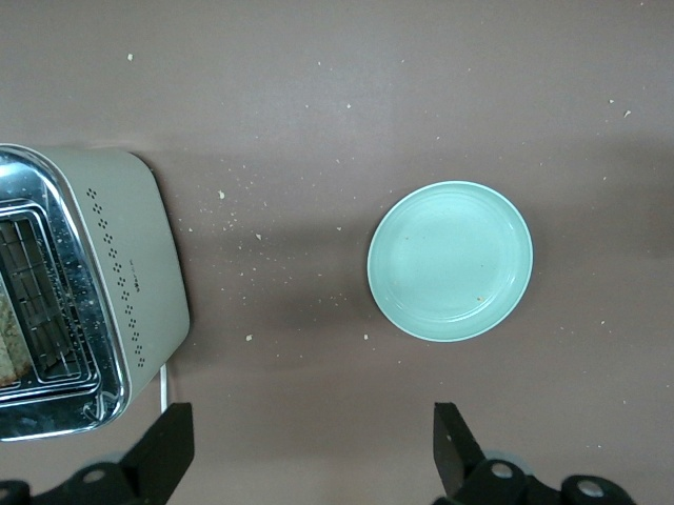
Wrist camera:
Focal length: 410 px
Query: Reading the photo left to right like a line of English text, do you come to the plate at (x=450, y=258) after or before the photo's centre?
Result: After
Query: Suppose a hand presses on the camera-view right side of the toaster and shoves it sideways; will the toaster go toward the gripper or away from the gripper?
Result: Away from the gripper
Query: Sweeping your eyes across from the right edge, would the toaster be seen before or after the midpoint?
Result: After
